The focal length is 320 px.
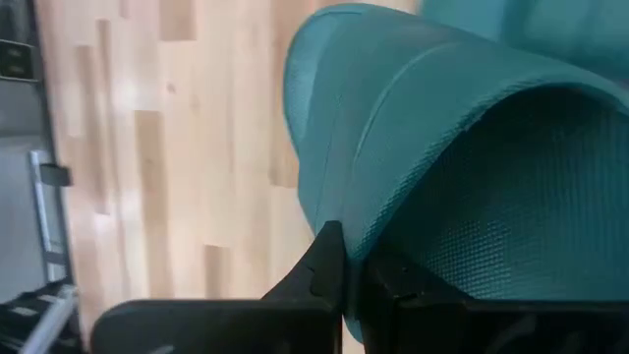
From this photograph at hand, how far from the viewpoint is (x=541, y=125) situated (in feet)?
0.348

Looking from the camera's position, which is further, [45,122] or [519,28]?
[45,122]

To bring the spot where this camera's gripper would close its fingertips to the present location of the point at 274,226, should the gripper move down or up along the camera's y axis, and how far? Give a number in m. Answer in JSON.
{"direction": "down", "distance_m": 0.033}

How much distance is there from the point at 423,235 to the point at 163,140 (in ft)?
1.098

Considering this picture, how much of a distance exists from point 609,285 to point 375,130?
0.322 feet

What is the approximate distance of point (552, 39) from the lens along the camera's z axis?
157 mm

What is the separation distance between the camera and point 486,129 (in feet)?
0.373

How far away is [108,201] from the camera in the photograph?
1.365 feet

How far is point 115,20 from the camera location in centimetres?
36.3

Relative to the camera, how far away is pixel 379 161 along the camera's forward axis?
83 mm

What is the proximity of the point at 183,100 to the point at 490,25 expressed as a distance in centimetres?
30.0

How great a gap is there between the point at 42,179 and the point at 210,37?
0.328 m

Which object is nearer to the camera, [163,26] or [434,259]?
[434,259]

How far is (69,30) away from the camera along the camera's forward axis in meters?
0.388

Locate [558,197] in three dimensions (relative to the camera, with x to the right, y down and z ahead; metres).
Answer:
(0.084, 0.006, 0.109)

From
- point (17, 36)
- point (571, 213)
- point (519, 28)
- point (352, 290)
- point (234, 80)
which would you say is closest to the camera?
point (352, 290)

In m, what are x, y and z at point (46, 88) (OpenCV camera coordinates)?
(-0.354, -0.119, 0.415)

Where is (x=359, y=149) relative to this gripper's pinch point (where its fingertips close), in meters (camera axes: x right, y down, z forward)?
(0.003, -0.027, -0.014)

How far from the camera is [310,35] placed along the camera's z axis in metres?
0.152

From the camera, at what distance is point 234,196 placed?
350 mm

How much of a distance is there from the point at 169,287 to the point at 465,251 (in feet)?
1.288

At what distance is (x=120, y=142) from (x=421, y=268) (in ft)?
1.382

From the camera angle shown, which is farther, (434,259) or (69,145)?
(69,145)

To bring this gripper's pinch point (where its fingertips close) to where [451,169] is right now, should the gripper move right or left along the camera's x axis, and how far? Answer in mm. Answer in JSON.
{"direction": "right", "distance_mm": 42}

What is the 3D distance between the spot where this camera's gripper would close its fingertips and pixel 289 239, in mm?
235

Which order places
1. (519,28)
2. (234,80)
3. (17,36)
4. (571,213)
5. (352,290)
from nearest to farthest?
(352,290), (571,213), (519,28), (234,80), (17,36)

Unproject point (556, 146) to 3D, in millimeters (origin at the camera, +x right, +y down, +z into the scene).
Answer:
(82, -11, 106)
